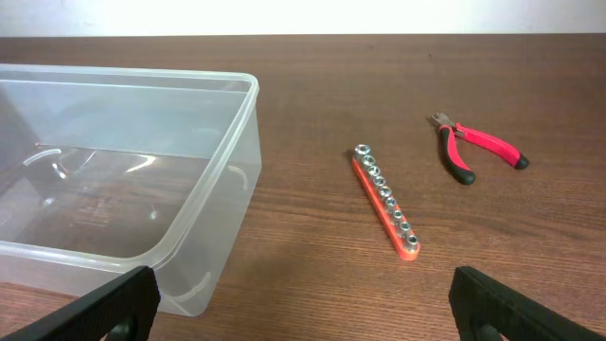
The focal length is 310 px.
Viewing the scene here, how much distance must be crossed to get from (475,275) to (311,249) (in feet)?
0.594

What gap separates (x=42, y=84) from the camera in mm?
318

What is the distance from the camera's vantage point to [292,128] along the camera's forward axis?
376 millimetres

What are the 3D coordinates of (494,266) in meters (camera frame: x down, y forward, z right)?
(0.074, 0.234, 0.149)

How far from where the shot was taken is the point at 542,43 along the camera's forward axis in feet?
1.622

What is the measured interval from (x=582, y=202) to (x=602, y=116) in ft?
0.518

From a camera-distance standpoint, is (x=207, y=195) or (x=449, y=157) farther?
(x=449, y=157)

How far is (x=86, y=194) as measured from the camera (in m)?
0.318

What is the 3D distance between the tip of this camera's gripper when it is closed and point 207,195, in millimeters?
102

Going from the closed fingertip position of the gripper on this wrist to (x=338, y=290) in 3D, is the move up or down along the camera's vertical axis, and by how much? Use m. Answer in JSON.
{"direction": "down", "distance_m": 0.056}

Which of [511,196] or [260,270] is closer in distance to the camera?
[260,270]

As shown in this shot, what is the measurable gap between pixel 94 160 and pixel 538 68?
604 mm

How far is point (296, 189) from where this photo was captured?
0.997 ft

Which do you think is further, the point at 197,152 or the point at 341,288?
the point at 197,152

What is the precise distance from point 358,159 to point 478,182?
11.7 centimetres

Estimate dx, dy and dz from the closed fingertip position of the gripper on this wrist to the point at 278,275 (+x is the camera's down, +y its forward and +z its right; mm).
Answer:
(48, 146, -17)

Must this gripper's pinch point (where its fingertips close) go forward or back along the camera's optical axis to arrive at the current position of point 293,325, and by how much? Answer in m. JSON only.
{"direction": "forward", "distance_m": 0.119}

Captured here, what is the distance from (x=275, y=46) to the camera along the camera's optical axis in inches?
21.62

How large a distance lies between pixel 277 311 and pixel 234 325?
0.032m

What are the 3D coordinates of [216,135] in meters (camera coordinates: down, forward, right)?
(-0.035, 0.322, -0.088)

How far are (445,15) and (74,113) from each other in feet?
1.876

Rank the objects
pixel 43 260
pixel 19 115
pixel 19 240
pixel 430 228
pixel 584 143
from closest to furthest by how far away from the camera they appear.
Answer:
pixel 43 260, pixel 430 228, pixel 19 240, pixel 584 143, pixel 19 115

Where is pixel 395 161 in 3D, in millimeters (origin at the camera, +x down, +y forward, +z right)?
(-8, 323, 100)

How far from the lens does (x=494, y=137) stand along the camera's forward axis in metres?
0.323

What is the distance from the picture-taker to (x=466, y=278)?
0.085m

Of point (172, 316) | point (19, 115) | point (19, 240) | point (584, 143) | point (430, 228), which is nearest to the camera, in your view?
point (172, 316)

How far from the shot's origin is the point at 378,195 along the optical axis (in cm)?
27.4
